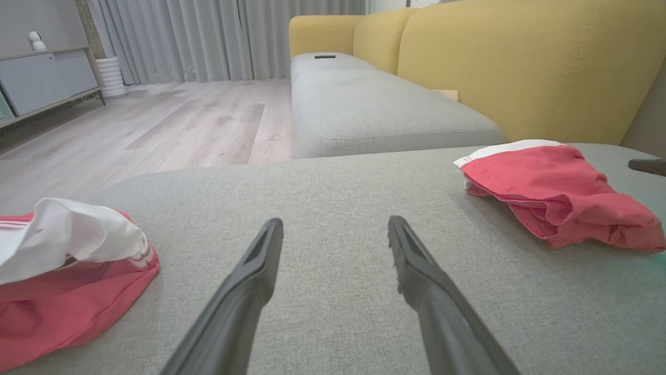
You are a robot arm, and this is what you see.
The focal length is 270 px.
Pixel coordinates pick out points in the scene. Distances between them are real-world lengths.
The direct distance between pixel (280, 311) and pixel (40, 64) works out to 2.70 meters.
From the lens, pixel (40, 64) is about 1.77 meters away.
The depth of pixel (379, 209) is 0.31 meters.
